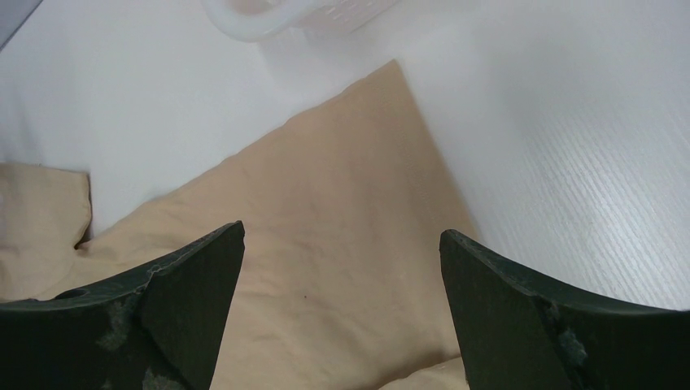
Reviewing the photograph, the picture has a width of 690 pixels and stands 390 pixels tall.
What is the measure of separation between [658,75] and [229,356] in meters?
0.377

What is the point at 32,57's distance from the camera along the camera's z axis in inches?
17.54

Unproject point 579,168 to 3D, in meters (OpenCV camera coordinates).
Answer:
(0.143, -0.017, 0.214)

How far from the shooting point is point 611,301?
0.076 m

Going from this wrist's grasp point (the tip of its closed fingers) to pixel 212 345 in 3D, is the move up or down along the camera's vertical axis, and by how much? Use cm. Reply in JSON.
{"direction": "down", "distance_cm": 3.4}

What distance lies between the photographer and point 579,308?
2.58 inches

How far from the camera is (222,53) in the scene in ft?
1.067

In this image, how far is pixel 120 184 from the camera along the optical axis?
380 millimetres

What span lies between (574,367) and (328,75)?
0.853ft

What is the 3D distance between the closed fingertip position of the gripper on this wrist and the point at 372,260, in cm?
12.2

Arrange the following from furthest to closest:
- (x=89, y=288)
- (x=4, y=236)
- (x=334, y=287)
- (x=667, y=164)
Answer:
(x=4, y=236) → (x=334, y=287) → (x=667, y=164) → (x=89, y=288)

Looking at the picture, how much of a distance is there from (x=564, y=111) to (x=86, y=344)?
0.252 meters

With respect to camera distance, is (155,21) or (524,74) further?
(155,21)

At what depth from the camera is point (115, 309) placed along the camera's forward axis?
2.69 inches

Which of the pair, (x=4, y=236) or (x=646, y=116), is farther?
(x=4, y=236)

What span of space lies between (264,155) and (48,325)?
0.259 m

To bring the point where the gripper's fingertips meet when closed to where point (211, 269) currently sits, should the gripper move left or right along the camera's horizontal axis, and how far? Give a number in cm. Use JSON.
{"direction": "left", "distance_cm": 4.2}

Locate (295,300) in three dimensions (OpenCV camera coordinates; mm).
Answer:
(-42, 86, 291)

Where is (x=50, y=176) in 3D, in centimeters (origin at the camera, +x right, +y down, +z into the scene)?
(-36.8, -2.4, 43.1)

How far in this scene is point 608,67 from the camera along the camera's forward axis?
0.684 feet

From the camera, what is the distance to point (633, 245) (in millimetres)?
204

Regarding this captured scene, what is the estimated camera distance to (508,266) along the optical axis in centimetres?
10.0

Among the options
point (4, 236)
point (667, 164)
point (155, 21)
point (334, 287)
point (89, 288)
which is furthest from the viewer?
point (4, 236)

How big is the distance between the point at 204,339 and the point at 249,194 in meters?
0.209

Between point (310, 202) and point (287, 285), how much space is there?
7.3cm

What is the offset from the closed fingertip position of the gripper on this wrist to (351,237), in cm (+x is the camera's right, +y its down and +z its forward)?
(0.6, 1.5, 12.3)

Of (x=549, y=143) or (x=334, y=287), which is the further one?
(x=334, y=287)
